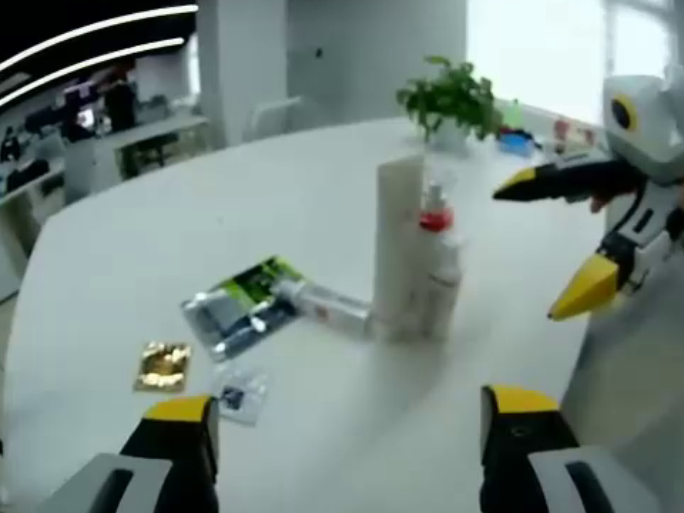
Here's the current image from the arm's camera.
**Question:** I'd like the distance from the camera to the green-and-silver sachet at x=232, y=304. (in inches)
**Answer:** 14.0 inches

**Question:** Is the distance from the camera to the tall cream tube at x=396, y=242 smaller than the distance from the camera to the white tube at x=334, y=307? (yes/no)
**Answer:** yes

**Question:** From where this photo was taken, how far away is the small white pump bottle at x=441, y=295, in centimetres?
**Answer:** 27.1 centimetres

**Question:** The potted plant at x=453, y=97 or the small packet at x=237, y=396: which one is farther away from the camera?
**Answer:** the potted plant

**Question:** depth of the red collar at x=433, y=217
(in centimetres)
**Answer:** 26.7 centimetres

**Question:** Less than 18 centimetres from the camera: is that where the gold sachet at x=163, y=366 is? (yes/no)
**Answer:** no

